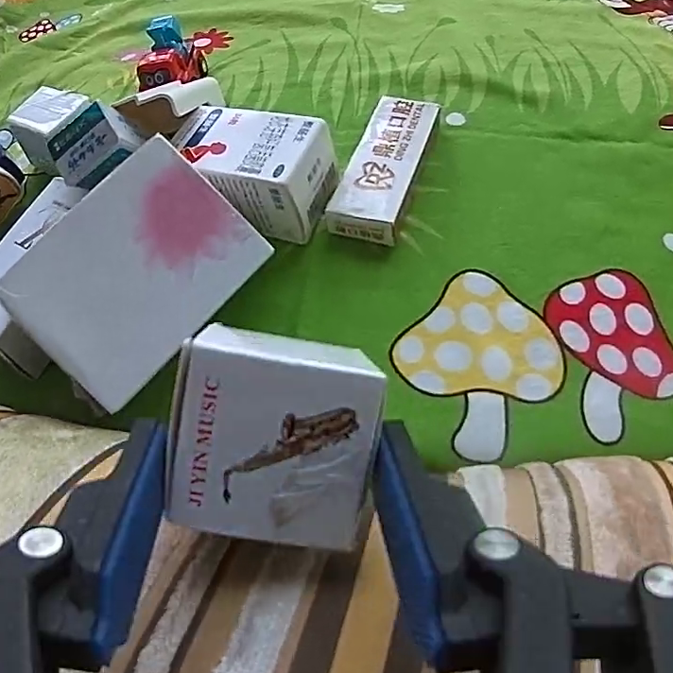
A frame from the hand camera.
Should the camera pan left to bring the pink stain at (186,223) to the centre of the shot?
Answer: yes
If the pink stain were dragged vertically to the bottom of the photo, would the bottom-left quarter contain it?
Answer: yes
